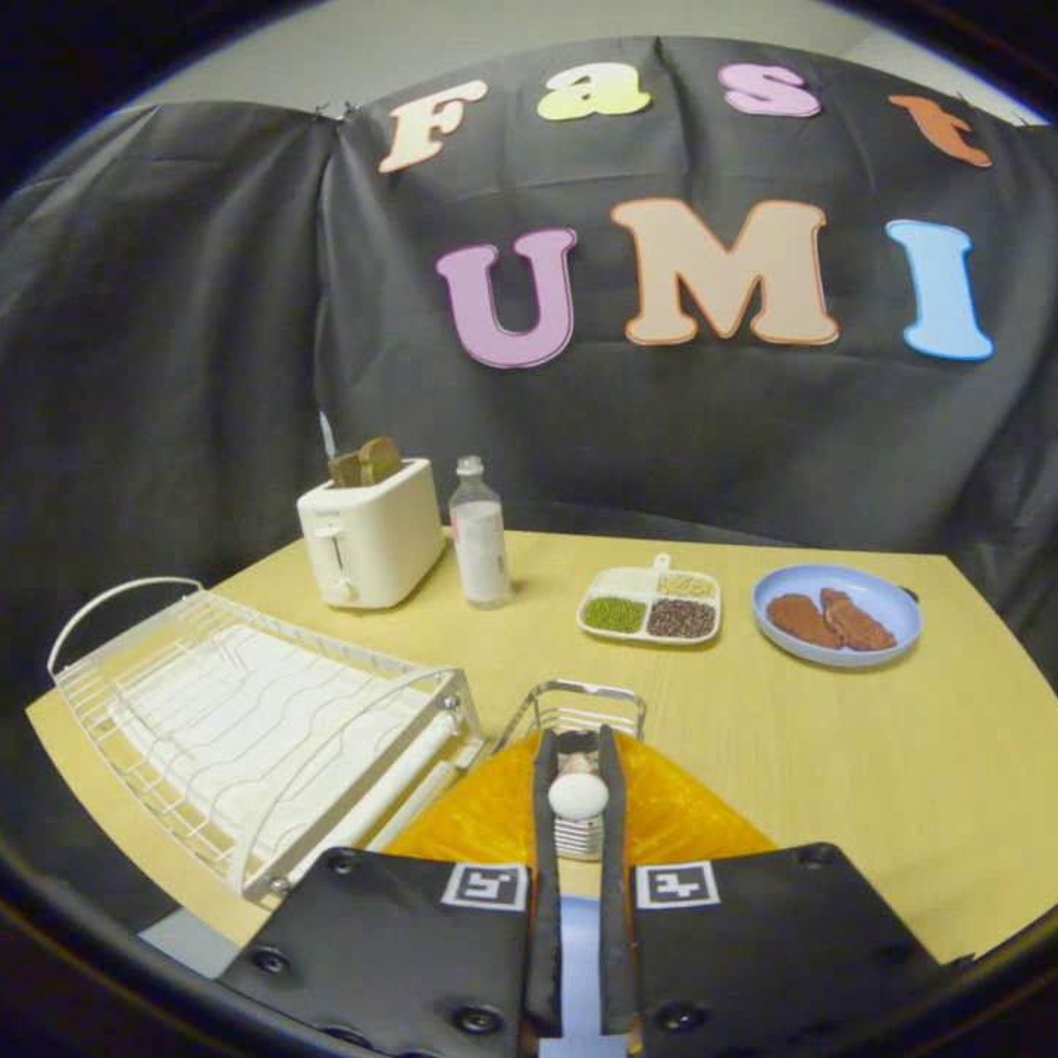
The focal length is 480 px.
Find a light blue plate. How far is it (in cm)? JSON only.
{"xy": [877, 597], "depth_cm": 48.6}
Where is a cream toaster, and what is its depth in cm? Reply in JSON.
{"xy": [369, 523], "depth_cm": 52.4}
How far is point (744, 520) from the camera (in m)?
0.800
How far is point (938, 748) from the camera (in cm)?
27.7
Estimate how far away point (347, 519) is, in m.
0.509
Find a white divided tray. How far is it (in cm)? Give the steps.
Position in the image: (642, 585)
Edge pixels: (588, 590), (720, 605)
Span in the image = sqrt((720 - 588)^2 + (605 - 590)^2) = 133 px
Physical span ≈ 15.6 cm
Distance from the camera = focal length * physical span / span in the image = 480 * 15.6 / 133 = 56.3 cm
